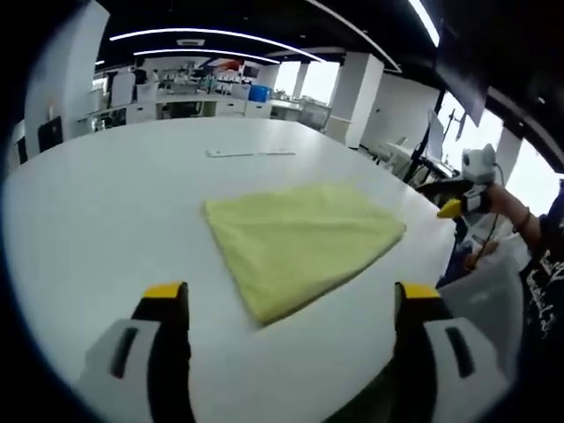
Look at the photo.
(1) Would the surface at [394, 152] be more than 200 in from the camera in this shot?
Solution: no
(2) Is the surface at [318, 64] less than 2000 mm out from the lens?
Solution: no
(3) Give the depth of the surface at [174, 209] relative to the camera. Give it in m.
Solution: Roughly 0.277 m from the viewpoint.
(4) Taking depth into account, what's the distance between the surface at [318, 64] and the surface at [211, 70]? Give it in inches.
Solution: Looks like 141.8 in.
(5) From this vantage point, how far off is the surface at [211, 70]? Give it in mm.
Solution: Estimated at 4293 mm.
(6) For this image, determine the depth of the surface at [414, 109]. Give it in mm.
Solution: Looks like 3510 mm.
